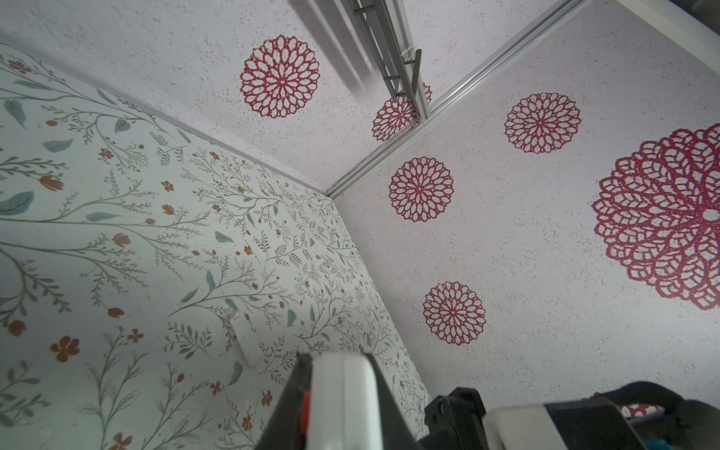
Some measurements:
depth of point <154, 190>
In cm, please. approx. 33.2 centimetres
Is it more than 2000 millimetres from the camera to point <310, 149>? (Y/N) N
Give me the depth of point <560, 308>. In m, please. approx. 0.651 metres
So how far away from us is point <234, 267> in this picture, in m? approx. 0.374 metres
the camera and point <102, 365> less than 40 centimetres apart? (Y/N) Y
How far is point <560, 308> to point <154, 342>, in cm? approx. 86.3 centimetres
